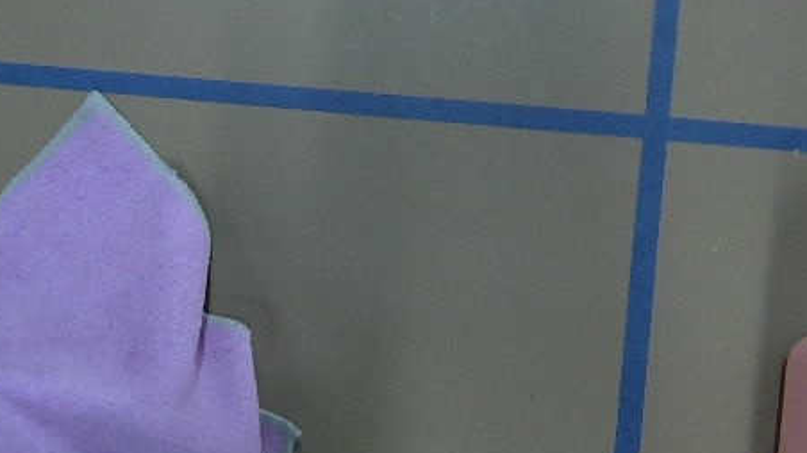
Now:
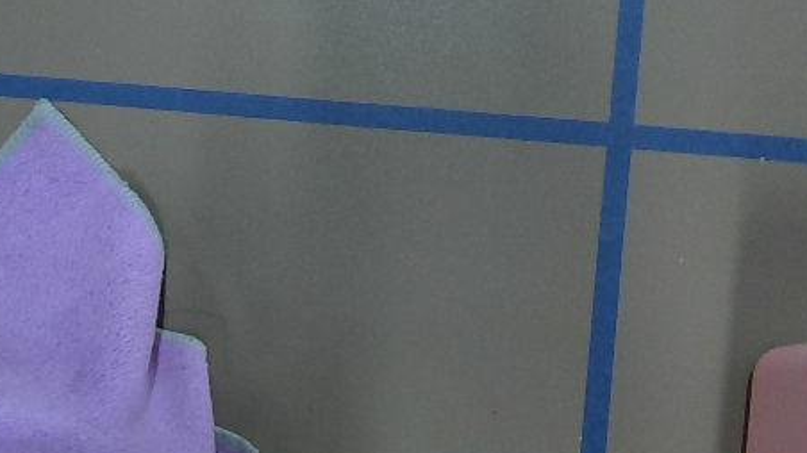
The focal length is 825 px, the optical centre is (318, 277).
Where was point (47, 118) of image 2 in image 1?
[98, 109]
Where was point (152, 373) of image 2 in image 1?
[200, 355]
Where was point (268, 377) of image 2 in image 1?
[310, 361]
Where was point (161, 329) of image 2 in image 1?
[208, 313]
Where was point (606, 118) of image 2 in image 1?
[642, 110]
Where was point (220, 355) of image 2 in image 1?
[263, 340]
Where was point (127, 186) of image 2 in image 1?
[175, 175]
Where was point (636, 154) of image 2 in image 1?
[672, 146]
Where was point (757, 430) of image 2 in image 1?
[792, 416]
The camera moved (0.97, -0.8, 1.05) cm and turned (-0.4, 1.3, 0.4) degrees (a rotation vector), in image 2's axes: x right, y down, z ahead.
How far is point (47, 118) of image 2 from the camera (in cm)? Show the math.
In image 1: (98, 109)
Lens distortion: small
With the camera's turn undone = (98, 109) rotated by (0.4, -1.3, -0.4) degrees = (76, 104)
Disparity in x = 76 - 47 = 29 px
Pixels from centre = 76 - 318 = -242 px
Depth = (focal length * move right - pixels from centre * move ahead) / disparity = (825 * 0.97 - (-242) * 1.05) / 29 = (800.25 - (-254.1)) / 29 = 1054.35 / 29 = 36.4 cm
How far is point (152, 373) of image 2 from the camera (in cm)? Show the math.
In image 1: (200, 355)
Lens distortion: small
With the camera's turn undone = (200, 355) rotated by (0.4, -1.3, -0.4) degrees = (181, 350)
Disparity in x = 181 - 152 = 29 px
Pixels from centre = 181 - 318 = -137 px
Depth = (focal length * move right - pixels from centre * move ahead) / disparity = (825 * 0.97 - (-137) * 1.05) / 29 = (800.25 - (-143.85)) / 29 = 944.1 / 29 = 32.6 cm
